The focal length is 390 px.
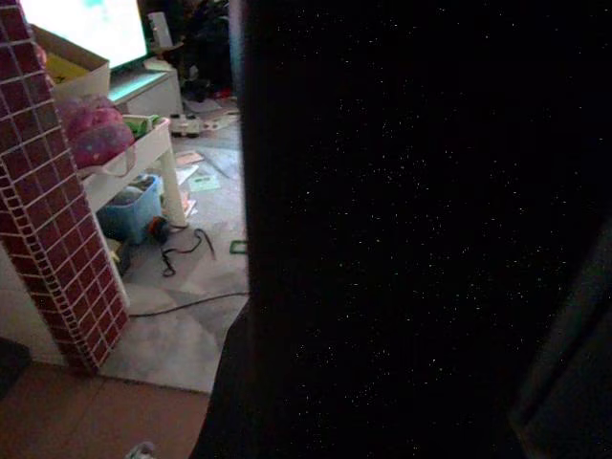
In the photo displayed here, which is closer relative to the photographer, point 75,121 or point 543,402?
point 543,402

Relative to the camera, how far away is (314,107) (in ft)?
0.148

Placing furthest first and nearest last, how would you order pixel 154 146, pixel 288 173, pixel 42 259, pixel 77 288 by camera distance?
pixel 154 146 > pixel 77 288 > pixel 42 259 > pixel 288 173

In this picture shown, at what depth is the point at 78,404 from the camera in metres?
0.849

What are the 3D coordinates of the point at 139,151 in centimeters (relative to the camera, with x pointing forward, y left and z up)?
(105.9, 45.3, 20.0)

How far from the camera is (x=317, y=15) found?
0.042 meters

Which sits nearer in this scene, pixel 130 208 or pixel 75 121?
pixel 75 121

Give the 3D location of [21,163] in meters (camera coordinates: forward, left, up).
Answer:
(0.641, 0.468, 0.102)

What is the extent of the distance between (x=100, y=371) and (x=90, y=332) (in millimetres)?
109

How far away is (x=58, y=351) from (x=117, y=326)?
13.1 cm

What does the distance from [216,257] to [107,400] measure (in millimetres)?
520

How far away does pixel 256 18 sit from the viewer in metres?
0.043

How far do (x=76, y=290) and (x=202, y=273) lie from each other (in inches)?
16.56

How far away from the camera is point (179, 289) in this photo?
45.06 inches

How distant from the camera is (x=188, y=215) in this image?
4.795ft

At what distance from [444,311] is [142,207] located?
135.1 centimetres

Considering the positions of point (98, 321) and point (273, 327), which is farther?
point (98, 321)

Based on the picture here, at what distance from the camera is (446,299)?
0.055 meters

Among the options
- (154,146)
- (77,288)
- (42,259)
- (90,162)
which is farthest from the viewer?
(154,146)

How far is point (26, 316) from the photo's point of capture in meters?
0.823

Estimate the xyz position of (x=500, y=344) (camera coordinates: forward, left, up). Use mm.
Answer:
(58, -29, -18)

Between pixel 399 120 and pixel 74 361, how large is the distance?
104.5 centimetres

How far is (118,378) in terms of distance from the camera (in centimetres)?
90.2
